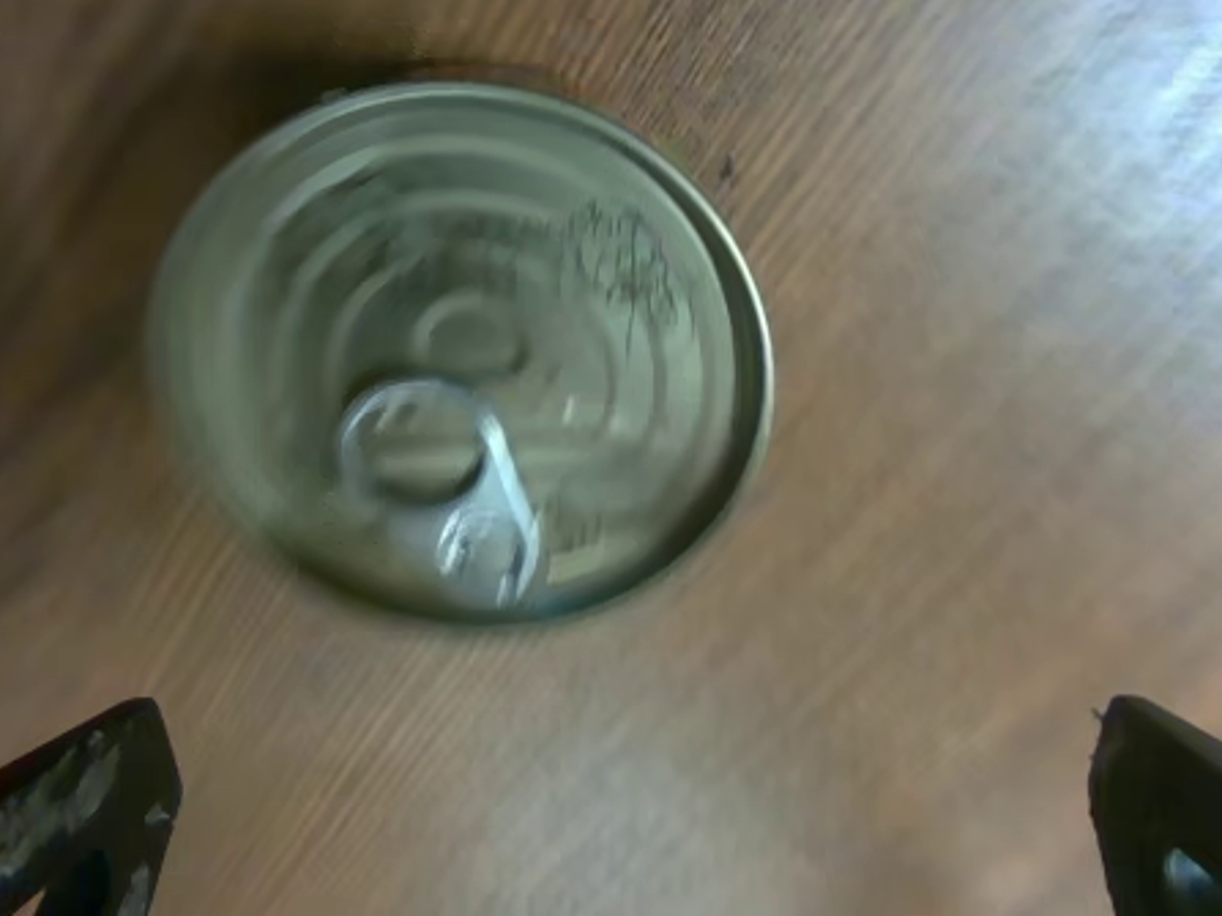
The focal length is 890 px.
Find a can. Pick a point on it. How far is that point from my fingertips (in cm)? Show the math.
Where the fingertips would meet: pixel (638, 747), depth ≈ 9.5 cm
Can: pixel (463, 329), depth ≈ 11.2 cm
Forward = object depth - fingertip depth = 11.2 - 9.5 = 1.7 cm
Right of the fingertips ≈ -2.2 cm
Down from the fingertips ≈ -4.6 cm
Total distance = √(forward² + right² + down²) = √(1.7² + (-2.2)² + (-4.6)²) = 5.4 cm
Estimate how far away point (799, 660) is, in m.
0.18
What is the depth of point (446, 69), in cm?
12.4
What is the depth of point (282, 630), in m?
0.17
